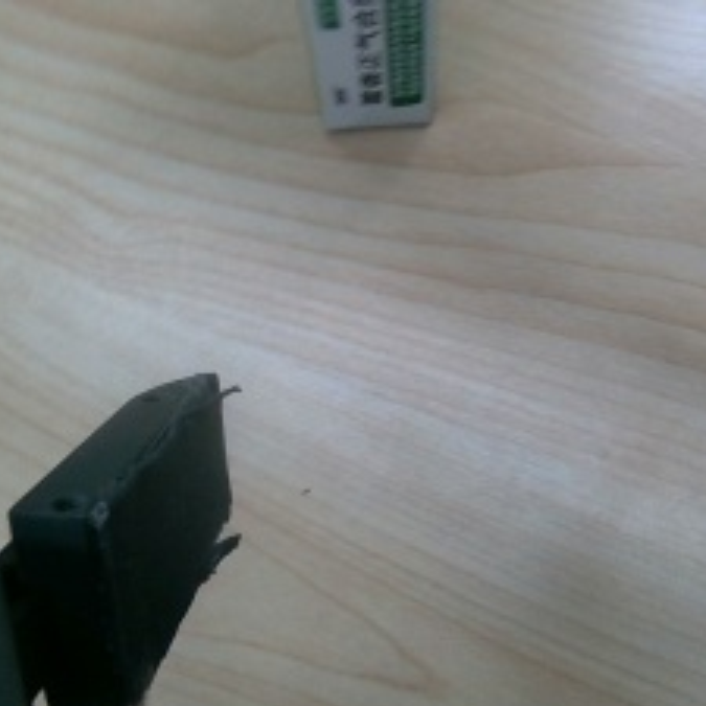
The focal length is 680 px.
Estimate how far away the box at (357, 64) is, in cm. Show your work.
Real span ≈ 2.7 cm
Edges: (314, 66), (430, 62)
Span in the image = sqrt((430 - 314)^2 + (66 - 62)^2) = 116 px
Distance from the camera = focal length * real span / span in the image = 680 * 2.7 / 116 = 15.8 cm
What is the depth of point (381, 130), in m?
0.17
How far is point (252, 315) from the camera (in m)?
0.15
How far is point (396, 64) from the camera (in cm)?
15.7
